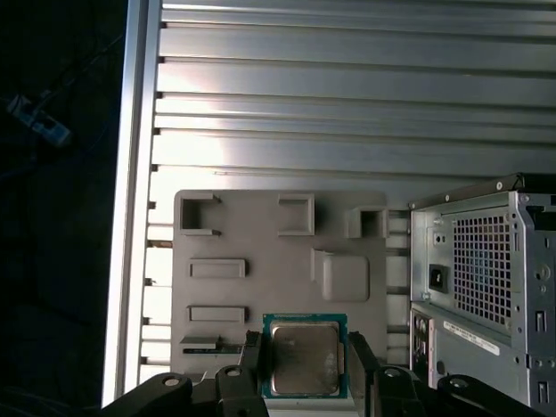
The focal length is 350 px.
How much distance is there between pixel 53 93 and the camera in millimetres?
1230

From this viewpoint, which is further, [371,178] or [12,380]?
[12,380]

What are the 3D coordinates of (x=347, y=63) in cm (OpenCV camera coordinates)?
(7.6, -15.8, 38.5)

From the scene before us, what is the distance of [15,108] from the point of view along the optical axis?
1206 mm

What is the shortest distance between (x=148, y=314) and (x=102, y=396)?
93 mm

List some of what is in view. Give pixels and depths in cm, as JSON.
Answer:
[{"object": "grey parts tray", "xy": [262, 224], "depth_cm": 36.1}, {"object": "desk", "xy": [351, 82], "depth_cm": 38.3}, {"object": "cpu", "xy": [304, 367], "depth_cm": 15.2}]

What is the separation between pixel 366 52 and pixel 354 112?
70mm

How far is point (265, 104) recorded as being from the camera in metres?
0.381

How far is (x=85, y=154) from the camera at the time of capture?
3.965 feet

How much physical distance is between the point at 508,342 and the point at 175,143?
33.6 cm

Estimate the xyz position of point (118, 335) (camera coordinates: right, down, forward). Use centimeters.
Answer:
(-16.4, 13.0, 35.7)

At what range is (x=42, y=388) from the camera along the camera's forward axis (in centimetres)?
115.1

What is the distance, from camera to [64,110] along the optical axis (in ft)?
4.016

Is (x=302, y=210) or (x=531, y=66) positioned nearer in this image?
(x=302, y=210)

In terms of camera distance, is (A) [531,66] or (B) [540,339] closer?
(B) [540,339]

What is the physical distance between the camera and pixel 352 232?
34.0 cm

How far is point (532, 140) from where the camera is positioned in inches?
14.91
